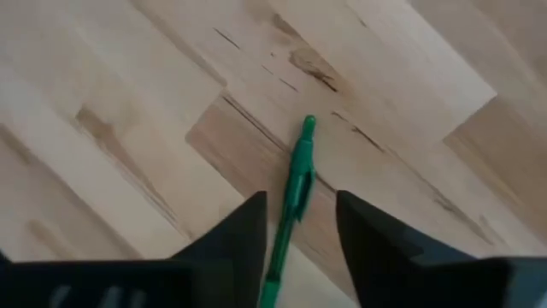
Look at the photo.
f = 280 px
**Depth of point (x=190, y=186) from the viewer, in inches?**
6.7 inches

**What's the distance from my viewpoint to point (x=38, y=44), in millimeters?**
169 millimeters

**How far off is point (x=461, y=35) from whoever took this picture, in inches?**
4.8 inches

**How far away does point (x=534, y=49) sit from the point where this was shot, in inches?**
4.7 inches

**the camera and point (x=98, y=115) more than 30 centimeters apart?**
no

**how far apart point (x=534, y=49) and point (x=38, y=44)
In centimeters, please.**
26.4 centimeters

